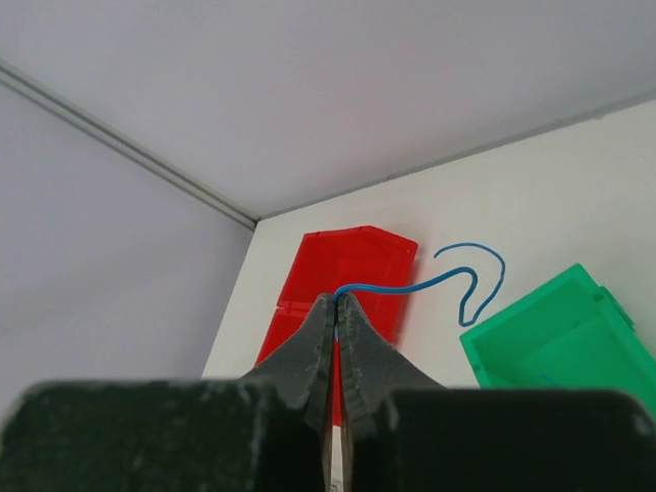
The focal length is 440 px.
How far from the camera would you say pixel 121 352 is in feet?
2.705

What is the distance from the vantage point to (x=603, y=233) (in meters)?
0.424

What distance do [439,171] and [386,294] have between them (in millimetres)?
218

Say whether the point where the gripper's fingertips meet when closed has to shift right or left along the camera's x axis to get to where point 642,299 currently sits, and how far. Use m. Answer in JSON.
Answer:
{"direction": "right", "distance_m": 0.269}

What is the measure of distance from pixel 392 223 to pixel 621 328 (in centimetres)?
38.6

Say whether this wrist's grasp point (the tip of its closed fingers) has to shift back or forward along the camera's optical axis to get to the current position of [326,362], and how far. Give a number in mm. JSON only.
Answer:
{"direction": "back", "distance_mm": 60}

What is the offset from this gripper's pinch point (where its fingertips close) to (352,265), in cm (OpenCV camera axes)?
(3.4, 1.1, 52.4)

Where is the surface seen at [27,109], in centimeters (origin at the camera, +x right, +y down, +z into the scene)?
(-51.9, -23.6, 77.7)

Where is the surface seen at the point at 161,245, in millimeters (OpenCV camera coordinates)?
(-334, -1, 900)

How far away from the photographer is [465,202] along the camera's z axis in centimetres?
57.6

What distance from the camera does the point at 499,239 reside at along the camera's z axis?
20.05 inches

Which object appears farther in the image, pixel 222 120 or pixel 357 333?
pixel 222 120

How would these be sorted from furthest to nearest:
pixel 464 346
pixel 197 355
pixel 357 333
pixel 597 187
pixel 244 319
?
pixel 197 355
pixel 244 319
pixel 597 187
pixel 464 346
pixel 357 333

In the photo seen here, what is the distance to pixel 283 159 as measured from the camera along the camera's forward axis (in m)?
0.777

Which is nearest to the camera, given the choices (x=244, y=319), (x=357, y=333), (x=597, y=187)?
(x=357, y=333)

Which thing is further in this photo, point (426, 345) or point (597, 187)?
point (426, 345)

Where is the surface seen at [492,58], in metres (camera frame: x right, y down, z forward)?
(0.182, -0.207, 0.483)

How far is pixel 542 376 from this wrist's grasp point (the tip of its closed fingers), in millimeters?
333

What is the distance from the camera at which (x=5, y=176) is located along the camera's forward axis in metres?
0.744

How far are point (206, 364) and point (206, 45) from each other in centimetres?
57.2

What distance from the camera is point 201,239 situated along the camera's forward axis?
956 millimetres

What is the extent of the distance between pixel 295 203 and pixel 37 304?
1.589 ft

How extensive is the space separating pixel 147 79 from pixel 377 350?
2.352 ft

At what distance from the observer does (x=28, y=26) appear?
0.655 m

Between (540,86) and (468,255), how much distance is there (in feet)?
0.686

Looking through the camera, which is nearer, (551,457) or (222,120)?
(551,457)

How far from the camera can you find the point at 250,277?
90.4cm
